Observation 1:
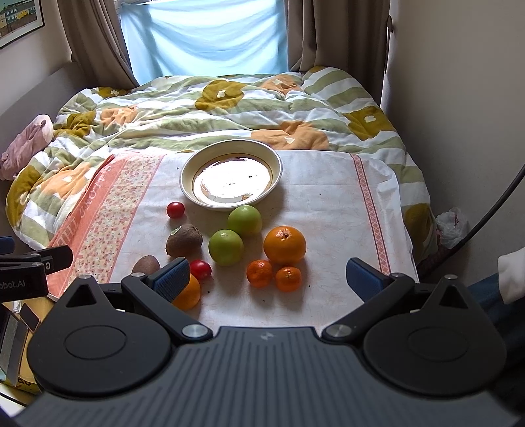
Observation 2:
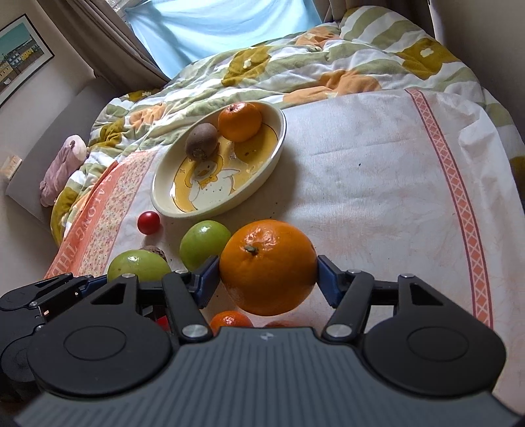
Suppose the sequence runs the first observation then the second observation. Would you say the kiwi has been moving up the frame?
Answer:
yes
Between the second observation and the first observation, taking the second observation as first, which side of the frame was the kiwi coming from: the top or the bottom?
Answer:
the top
